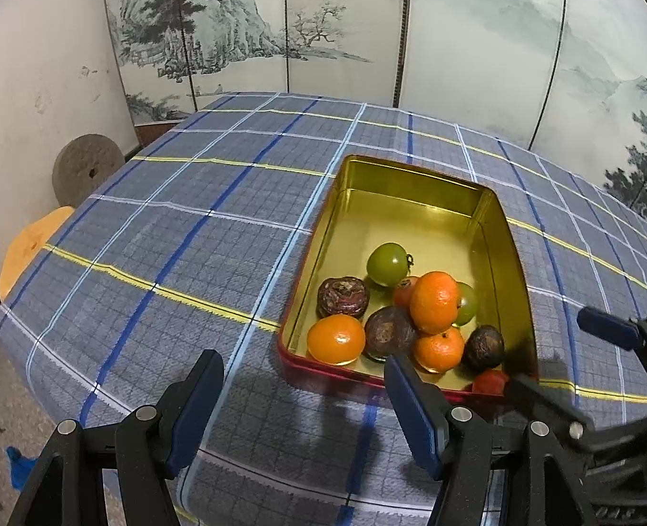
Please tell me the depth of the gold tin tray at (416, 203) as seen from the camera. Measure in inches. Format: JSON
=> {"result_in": 13.0}
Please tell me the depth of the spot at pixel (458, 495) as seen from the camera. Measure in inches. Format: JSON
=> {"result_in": 1.7}
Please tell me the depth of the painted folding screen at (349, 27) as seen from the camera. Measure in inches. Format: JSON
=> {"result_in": 29.4}
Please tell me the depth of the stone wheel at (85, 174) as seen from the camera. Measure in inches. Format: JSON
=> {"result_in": 42.9}
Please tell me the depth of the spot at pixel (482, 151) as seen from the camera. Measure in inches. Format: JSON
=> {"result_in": 18.6}
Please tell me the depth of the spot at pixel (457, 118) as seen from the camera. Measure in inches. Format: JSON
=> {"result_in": 32.2}
